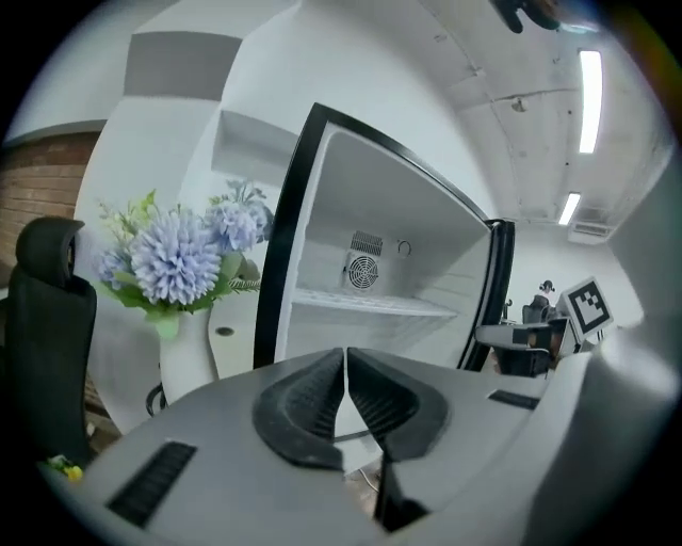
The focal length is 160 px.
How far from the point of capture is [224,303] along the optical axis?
1.586ft

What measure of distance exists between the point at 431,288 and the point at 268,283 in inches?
15.69

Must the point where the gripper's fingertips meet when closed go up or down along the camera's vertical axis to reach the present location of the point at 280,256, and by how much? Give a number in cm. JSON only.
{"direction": "up", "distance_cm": 6.6}

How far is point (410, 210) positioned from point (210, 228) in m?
0.310

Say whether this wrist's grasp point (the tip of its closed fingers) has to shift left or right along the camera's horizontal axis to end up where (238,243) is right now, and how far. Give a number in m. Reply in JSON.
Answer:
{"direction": "left", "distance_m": 0.082}

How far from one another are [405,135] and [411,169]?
0.748 m

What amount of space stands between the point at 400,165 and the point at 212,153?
0.618m

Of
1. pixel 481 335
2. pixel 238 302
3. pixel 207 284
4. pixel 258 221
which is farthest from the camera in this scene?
pixel 238 302

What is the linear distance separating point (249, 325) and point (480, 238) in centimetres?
73.5

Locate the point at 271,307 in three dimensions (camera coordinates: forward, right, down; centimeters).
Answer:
(13.9, -6.5, 3.4)

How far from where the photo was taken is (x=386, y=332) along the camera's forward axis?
0.470 metres

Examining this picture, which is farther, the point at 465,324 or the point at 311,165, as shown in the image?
the point at 465,324

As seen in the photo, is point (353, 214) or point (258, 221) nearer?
point (258, 221)

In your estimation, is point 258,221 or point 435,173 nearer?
point 258,221

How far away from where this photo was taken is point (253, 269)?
216 mm

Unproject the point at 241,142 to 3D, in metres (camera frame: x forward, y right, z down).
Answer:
(0.449, -0.378, -0.484)

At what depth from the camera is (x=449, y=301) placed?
0.340 meters

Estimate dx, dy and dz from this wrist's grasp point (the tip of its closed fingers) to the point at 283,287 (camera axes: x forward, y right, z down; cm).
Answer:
(3.2, -6.1, -3.8)

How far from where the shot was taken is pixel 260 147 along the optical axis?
48.6cm

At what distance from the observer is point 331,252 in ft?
1.211

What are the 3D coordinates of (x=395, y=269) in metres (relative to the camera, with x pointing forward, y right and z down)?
(0.440, 0.152, -0.004)

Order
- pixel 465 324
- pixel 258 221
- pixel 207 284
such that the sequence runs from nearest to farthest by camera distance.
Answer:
pixel 207 284
pixel 258 221
pixel 465 324

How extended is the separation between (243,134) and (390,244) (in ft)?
2.156

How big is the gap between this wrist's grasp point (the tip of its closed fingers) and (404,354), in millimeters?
413

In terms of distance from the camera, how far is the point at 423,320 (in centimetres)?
39.5

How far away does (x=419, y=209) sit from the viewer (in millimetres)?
274

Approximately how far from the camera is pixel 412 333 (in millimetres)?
418
